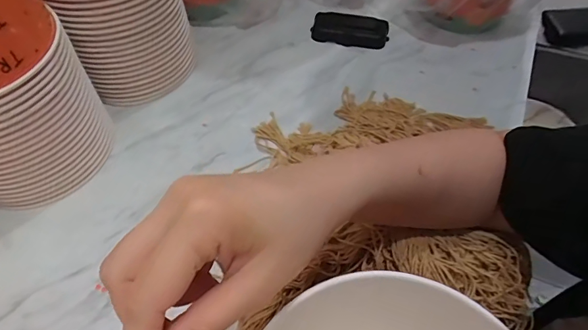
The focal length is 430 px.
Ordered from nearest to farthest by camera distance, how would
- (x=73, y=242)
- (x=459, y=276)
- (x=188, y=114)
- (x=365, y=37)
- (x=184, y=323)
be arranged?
(x=184, y=323), (x=459, y=276), (x=73, y=242), (x=188, y=114), (x=365, y=37)

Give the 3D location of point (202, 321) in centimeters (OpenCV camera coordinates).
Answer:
(-4.4, 7.5, 20.8)

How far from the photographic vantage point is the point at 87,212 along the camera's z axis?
45.8 centimetres

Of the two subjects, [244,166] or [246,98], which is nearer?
[244,166]

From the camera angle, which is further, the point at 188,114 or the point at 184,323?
the point at 188,114

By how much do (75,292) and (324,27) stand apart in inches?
17.75

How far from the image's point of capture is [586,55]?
70.3 centimetres

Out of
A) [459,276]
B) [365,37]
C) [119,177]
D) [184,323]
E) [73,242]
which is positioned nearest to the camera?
[184,323]

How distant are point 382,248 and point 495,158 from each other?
0.116m

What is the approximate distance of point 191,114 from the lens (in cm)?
53.6

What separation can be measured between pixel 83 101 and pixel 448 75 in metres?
0.446

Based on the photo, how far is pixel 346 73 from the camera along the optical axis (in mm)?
568

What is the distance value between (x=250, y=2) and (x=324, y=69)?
0.160 metres

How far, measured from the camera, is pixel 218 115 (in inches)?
21.06

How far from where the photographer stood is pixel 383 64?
1.924ft

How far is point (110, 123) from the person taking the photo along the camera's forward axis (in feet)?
1.679

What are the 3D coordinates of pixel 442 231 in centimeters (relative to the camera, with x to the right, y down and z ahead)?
(12.7, 5.7, 37.3)

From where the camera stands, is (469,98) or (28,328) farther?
(469,98)

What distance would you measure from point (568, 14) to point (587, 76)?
112 millimetres

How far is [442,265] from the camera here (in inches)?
13.72

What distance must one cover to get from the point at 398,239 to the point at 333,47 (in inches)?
13.53

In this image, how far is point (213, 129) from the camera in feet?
1.702

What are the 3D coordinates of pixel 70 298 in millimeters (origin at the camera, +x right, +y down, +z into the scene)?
(-204, 121, 396)
